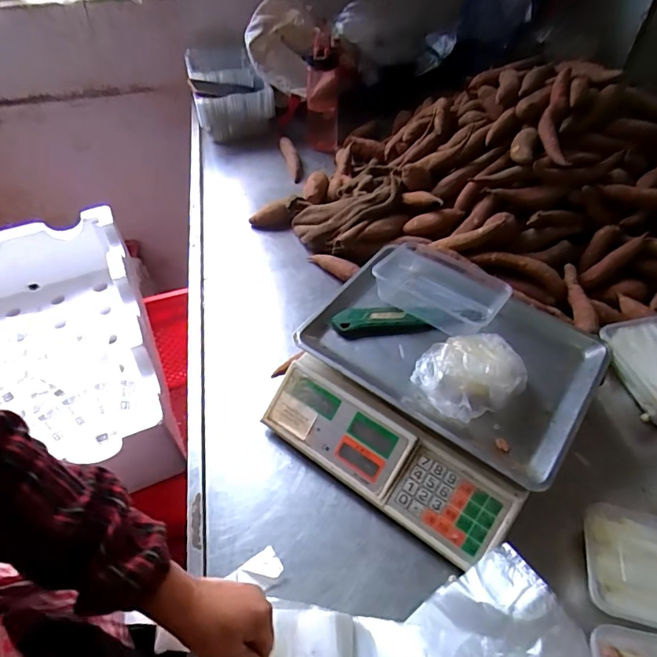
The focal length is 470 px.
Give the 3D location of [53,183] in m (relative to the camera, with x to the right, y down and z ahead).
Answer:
(-0.777, -0.410, 1.322)

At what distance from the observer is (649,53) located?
3.183ft

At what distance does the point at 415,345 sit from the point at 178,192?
3.539 feet

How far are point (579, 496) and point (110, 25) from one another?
1.339 m

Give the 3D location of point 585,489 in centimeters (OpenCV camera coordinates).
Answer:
(31.4, 19.7, 57.3)

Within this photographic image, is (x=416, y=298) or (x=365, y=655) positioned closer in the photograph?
(x=365, y=655)

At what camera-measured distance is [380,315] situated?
24.36 inches

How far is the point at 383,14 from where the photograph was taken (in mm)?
1063

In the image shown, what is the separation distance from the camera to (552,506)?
1.904 feet

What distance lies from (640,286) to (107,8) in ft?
4.098

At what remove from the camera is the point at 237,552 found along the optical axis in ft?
1.732

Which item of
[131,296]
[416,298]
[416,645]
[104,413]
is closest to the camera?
[416,645]

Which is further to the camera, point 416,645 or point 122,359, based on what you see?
point 122,359

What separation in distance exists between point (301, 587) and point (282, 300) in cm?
42.7

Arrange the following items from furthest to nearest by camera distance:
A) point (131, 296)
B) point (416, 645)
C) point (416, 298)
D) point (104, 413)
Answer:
point (131, 296), point (104, 413), point (416, 298), point (416, 645)

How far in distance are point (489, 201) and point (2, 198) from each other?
4.278ft

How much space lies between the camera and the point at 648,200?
2.407 ft

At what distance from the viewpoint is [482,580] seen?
0.474 m

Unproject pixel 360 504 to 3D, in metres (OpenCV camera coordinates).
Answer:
(0.038, 0.212, 0.562)

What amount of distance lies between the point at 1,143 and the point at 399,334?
4.043 feet

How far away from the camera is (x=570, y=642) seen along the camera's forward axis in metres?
0.438

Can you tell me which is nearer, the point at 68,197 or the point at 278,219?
the point at 278,219

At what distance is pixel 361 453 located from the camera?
555 millimetres
